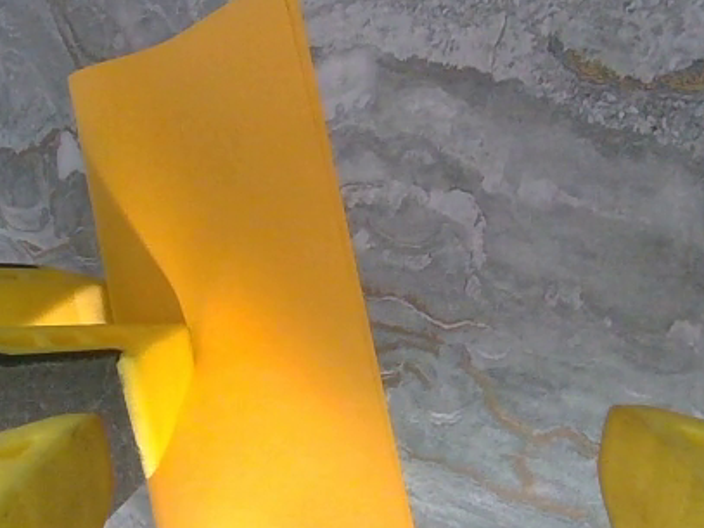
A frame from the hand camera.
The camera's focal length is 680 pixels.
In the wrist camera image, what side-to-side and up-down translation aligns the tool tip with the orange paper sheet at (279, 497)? The offset is 2.0cm to the left and 8.9cm down.
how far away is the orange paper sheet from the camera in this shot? Maybe 19.1cm.
